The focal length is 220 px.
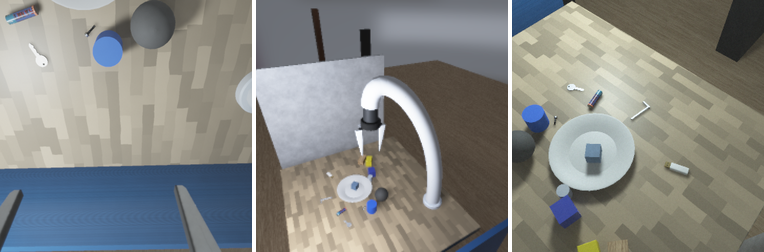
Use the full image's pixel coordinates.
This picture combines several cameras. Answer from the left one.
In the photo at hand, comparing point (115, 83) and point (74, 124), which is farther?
point (74, 124)

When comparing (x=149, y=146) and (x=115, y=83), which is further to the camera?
(x=149, y=146)

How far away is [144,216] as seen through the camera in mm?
511

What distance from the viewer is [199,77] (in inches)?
16.32

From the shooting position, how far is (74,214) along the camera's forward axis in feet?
1.703

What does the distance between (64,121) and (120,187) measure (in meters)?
0.236

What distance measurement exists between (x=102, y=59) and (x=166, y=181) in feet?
1.253

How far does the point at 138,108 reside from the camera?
0.452m

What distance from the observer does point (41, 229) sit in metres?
0.491

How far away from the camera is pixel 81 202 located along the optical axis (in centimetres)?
54.6

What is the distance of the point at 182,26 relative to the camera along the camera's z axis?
0.363 metres

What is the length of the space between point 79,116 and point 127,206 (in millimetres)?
249

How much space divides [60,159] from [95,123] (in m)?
0.143

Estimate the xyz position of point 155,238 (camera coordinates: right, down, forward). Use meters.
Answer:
(0.063, 0.238, 0.470)

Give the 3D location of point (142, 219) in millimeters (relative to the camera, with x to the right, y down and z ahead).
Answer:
(38, 213, 506)

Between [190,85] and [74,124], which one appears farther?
[74,124]

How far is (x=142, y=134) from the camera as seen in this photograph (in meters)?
0.490
